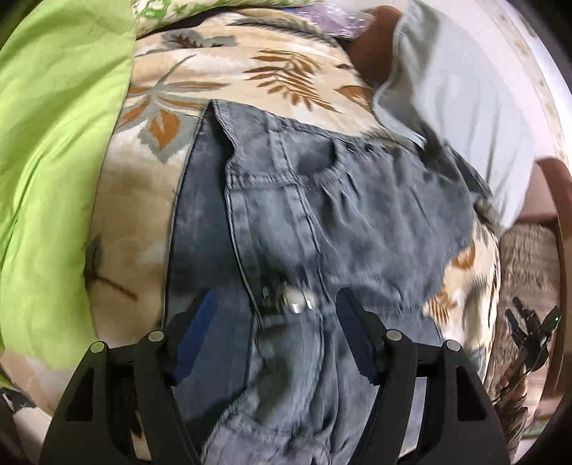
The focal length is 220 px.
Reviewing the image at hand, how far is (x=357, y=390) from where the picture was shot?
148 mm

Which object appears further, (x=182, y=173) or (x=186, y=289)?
(x=182, y=173)

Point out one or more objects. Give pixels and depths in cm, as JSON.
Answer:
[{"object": "pants", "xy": [321, 222], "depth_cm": 18.6}]

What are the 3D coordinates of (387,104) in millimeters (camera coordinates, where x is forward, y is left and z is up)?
(311, -203, 233)

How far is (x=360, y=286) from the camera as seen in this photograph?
0.185 m

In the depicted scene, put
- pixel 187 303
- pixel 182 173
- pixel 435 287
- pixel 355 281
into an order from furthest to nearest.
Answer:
pixel 435 287 → pixel 355 281 → pixel 182 173 → pixel 187 303

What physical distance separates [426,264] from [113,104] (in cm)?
40.4

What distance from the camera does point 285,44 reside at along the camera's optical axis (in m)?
0.263

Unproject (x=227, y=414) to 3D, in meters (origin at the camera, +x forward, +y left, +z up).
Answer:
(0.114, 0.033, -0.128)

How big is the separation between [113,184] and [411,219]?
1.097 ft

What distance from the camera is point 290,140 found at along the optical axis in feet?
0.671

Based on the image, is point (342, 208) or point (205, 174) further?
point (342, 208)

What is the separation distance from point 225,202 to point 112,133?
13.6 cm

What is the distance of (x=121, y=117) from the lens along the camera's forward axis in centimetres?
15.6

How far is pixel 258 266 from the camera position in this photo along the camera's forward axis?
0.155m

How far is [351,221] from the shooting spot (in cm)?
19.3

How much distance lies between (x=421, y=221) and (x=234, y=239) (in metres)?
0.256

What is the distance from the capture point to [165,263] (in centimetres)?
14.2
